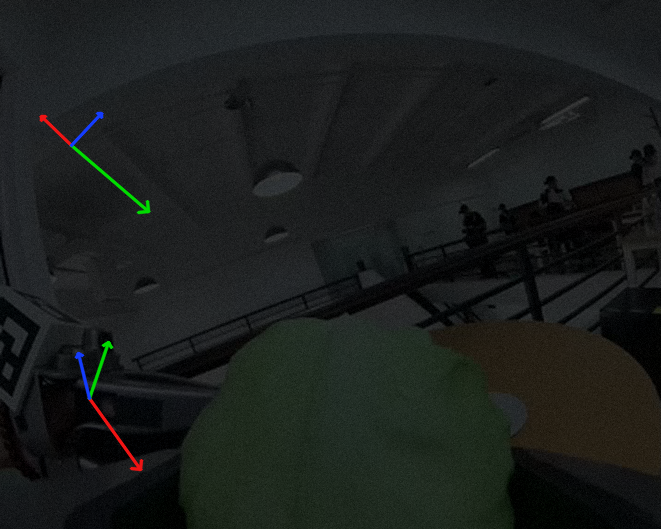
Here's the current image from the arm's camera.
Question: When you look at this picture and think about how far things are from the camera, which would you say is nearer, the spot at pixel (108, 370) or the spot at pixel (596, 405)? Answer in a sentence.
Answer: Checking the spot at pixel (108, 370) against the spot at pixel (596, 405), the one with less depth is the spot at pixel (108, 370).

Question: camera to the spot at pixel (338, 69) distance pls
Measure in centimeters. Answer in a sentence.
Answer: The spot at pixel (338, 69) lies at roughly 316 centimeters from the camera.

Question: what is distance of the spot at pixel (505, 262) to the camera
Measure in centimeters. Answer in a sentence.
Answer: From the viewpoint of this photo, the spot at pixel (505, 262) is 517 centimeters away.

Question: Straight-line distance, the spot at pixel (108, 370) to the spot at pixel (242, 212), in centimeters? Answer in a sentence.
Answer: The real-world distance between the spot at pixel (108, 370) and the spot at pixel (242, 212) is approximately 691 centimeters.

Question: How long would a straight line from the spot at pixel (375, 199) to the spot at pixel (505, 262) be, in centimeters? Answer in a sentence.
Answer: Measured point to point, the spot at pixel (375, 199) and the spot at pixel (505, 262) are 370 centimeters apart.

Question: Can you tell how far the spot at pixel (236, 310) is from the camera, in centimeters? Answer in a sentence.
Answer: The estimated depth of the spot at pixel (236, 310) from the camera is 653 centimeters.

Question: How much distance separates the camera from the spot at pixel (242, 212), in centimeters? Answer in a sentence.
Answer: The estimated depth of the spot at pixel (242, 212) from the camera is 668 centimeters.

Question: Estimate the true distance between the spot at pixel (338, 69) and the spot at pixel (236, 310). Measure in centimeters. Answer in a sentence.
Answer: Measured point to point, the spot at pixel (338, 69) and the spot at pixel (236, 310) are 538 centimeters apart.

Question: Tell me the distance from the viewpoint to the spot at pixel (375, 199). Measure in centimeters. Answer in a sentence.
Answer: The camera is separated from the spot at pixel (375, 199) by 746 centimeters.

